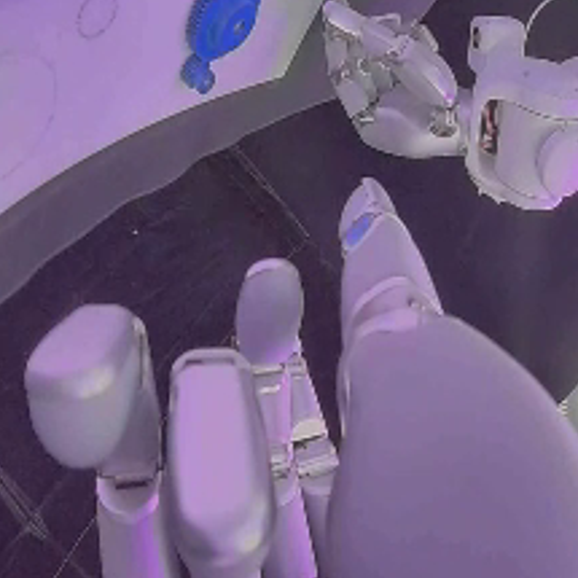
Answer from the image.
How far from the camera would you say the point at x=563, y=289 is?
37.1 inches
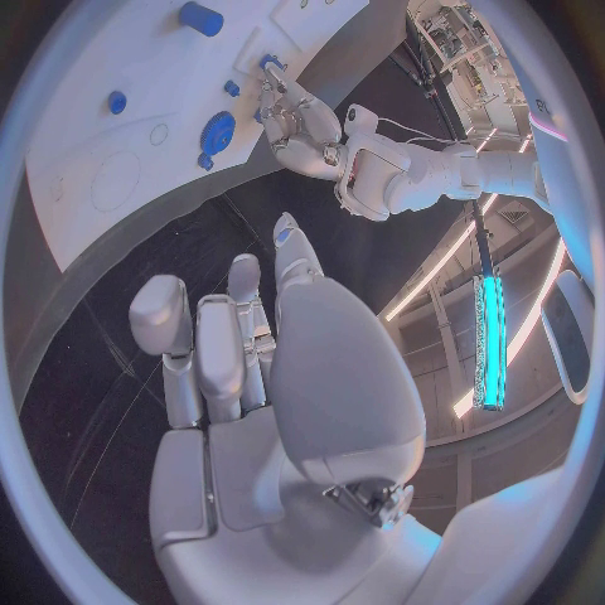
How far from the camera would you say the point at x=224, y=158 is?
10.6 inches
